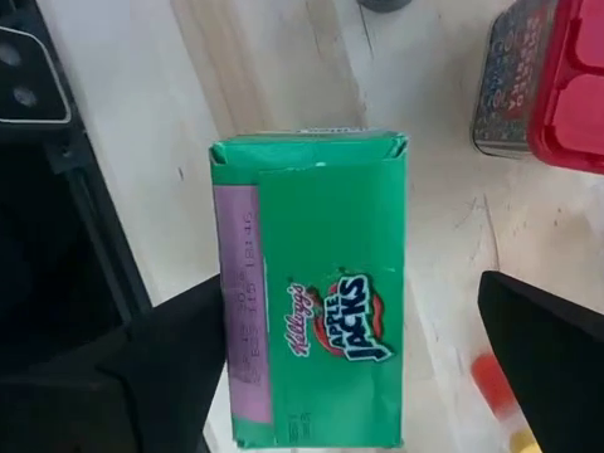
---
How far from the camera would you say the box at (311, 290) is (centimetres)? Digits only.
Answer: 8.5
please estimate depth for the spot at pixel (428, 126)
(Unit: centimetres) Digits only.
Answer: 19.0
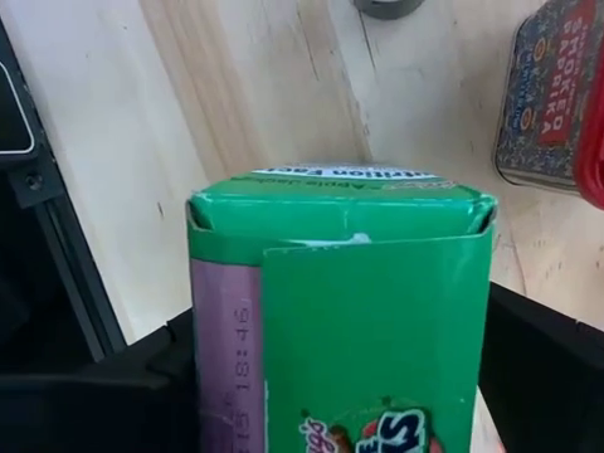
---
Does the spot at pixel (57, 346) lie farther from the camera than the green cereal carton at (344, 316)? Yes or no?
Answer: yes
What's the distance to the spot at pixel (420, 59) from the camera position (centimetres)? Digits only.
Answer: 15.7
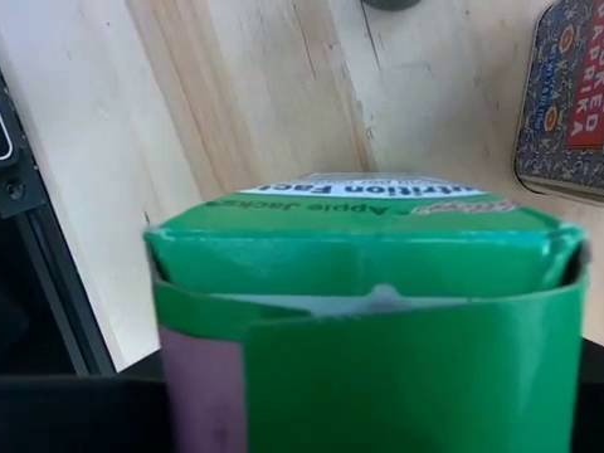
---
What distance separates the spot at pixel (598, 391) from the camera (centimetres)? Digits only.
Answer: 4.5
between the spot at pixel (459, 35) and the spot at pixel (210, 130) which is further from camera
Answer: spot at pixel (210, 130)
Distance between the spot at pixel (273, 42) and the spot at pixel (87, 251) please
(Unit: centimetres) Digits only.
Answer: 12.0
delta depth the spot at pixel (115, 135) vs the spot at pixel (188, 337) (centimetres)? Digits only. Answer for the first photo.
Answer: 13.7
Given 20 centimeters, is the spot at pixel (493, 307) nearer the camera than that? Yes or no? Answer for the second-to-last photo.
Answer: yes
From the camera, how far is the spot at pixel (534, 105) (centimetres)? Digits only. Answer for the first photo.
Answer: 11.4
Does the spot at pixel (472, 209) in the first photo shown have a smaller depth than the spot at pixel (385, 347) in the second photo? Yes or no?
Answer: no
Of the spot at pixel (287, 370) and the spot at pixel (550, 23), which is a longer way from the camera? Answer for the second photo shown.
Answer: spot at pixel (550, 23)
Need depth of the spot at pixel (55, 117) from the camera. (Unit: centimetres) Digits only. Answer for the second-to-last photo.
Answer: 19.2
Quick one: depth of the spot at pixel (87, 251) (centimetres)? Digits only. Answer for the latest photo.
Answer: 18.5
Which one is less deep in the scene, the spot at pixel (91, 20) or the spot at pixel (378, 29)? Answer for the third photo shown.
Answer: spot at pixel (378, 29)
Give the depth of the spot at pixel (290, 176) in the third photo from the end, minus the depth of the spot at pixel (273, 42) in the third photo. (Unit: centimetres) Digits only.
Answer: -7.1
